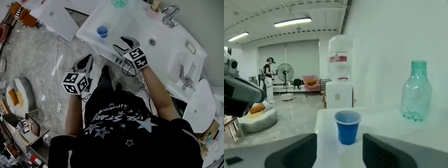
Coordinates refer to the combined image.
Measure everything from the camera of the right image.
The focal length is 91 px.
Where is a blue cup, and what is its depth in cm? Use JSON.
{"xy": [348, 127], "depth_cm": 20.9}
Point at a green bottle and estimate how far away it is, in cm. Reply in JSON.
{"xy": [416, 90], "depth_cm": 29.0}
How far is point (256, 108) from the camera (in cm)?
162.9
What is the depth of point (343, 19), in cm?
260.7
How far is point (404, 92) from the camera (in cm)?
34.7
